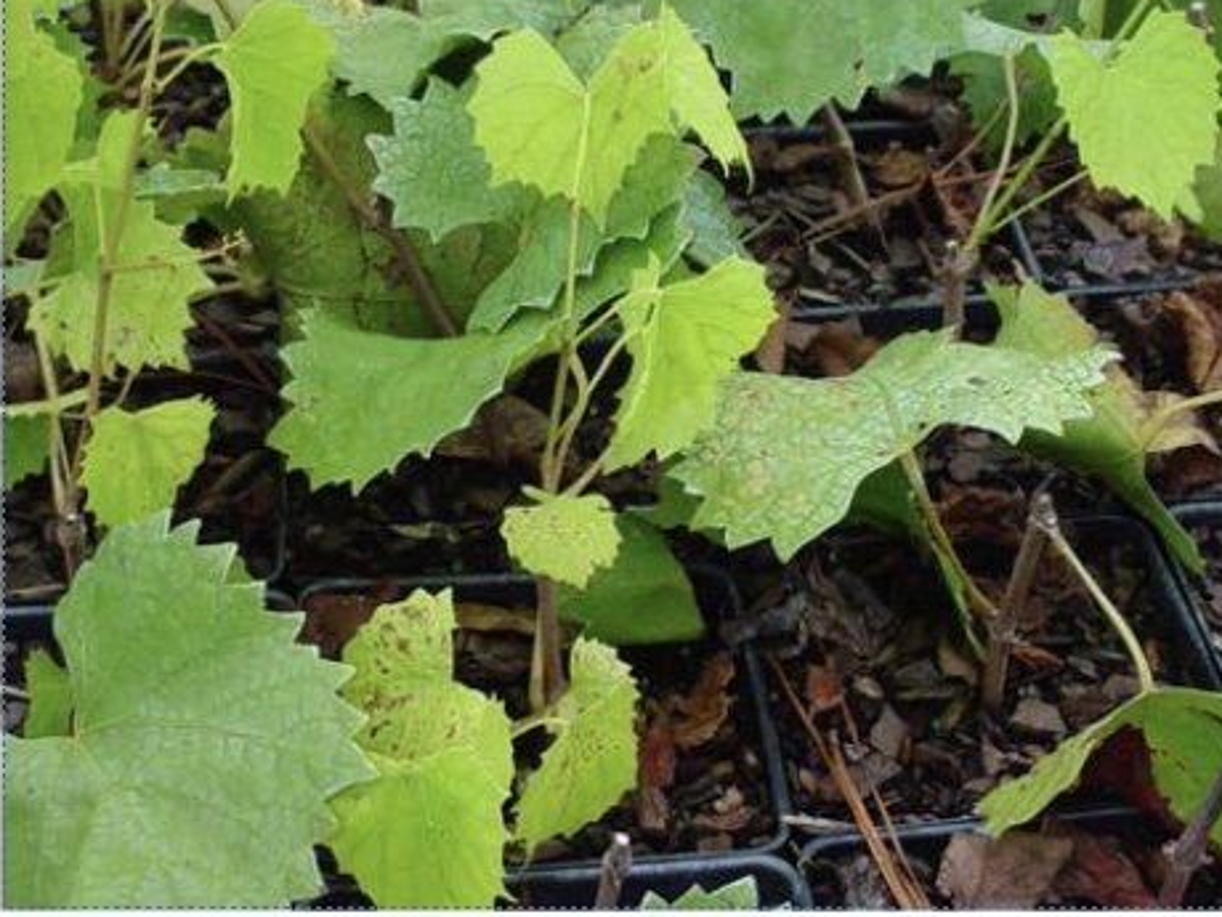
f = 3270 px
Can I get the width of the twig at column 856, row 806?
0.003 m
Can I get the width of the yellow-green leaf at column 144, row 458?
0.032 m
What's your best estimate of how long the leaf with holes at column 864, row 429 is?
0.088 m
